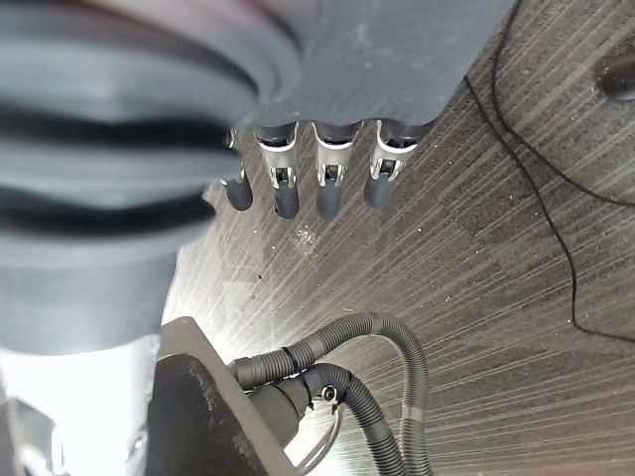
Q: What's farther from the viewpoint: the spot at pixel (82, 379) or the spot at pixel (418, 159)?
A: the spot at pixel (418, 159)
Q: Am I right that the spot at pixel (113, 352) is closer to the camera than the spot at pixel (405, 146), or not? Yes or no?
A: yes
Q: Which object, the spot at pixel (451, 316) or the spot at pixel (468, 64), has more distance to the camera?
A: the spot at pixel (451, 316)
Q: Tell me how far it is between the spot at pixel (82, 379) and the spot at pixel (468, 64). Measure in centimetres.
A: roughly 10.5 cm
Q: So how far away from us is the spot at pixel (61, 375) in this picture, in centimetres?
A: roughly 6.5 cm
